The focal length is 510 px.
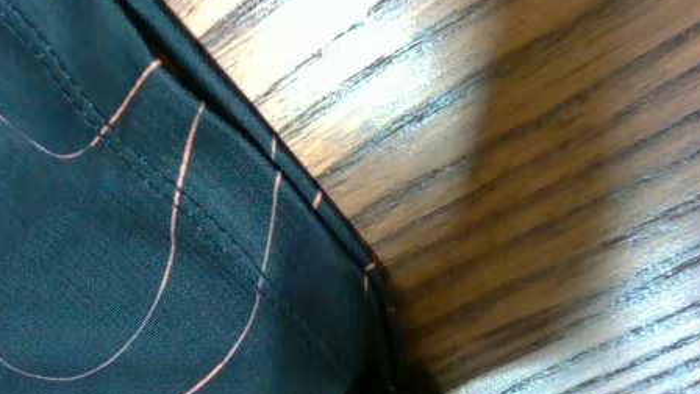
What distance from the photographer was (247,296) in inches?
3.76

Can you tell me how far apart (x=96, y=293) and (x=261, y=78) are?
57 millimetres

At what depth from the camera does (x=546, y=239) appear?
0.08 m

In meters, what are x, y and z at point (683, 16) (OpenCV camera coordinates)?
(0.044, -0.024, 0.063)

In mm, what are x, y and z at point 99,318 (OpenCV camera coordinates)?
(-51, 25, 106)

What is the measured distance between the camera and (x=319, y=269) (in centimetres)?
9.0

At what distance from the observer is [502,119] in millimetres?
74

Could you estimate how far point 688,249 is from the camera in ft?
0.24

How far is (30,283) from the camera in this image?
0.11 metres

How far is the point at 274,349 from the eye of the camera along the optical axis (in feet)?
0.32

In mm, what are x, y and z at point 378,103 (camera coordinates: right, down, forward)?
(5, -14, 78)

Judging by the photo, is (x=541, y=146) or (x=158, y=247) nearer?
(x=541, y=146)

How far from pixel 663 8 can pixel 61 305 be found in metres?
0.12

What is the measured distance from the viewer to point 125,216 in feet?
0.31

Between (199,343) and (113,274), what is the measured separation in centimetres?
2.1

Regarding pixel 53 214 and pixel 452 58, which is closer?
pixel 452 58

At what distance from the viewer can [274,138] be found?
84 millimetres

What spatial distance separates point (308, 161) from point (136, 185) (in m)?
0.03

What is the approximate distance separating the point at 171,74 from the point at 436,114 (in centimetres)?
4.3
